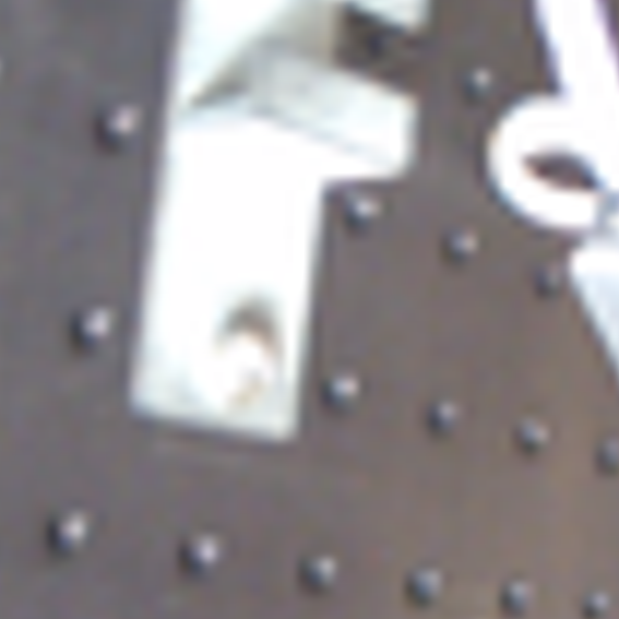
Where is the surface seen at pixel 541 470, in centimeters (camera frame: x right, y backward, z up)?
(4.8, -25.4, -2.5)

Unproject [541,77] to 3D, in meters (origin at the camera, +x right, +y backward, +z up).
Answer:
(0.048, -0.253, 0.036)

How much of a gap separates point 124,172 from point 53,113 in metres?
0.01

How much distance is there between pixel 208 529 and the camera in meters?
0.21

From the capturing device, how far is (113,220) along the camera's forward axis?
0.653 feet

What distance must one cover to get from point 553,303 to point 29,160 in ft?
0.38

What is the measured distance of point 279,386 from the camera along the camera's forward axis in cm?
21.4

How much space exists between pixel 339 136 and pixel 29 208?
49mm

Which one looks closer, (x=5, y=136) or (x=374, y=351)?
(x=5, y=136)

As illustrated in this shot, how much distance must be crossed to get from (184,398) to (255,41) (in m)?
0.05

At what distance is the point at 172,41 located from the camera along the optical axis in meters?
0.20

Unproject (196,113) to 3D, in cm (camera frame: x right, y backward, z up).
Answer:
(-1.8, -20.0, 2.4)

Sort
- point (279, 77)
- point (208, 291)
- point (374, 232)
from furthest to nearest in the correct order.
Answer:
point (374, 232), point (208, 291), point (279, 77)

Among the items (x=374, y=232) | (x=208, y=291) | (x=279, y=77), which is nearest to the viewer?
(x=279, y=77)

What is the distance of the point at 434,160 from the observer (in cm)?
23.7

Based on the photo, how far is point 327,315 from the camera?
0.732 feet

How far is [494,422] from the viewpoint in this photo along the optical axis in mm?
247

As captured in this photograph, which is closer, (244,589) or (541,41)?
(244,589)

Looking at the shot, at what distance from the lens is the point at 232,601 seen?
0.696 feet

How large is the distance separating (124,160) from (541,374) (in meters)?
0.10

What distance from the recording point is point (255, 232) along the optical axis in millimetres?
211

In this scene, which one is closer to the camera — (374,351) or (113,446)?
(113,446)

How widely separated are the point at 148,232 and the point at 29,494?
1.47 inches
